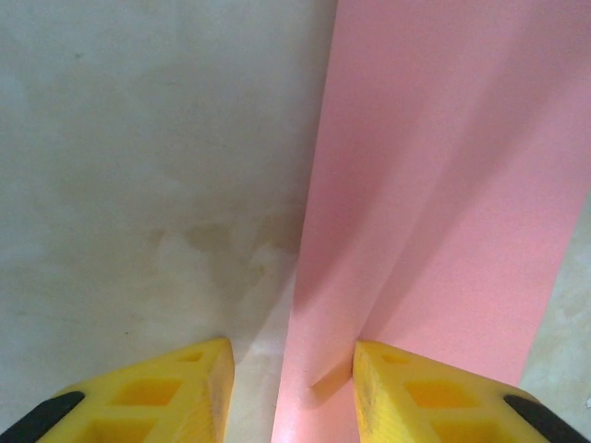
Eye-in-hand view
distance camera to pixel (386, 390): 65 mm
pixel (419, 62) distance from viewpoint: 84 mm
pixel (167, 329) depth from viewpoint: 87 mm
pixel (202, 378) depth value: 69 mm
pixel (419, 62) distance from pixel (428, 146): 20 mm
depth at pixel (428, 146): 91 mm
pixel (391, 213) camera range: 94 mm
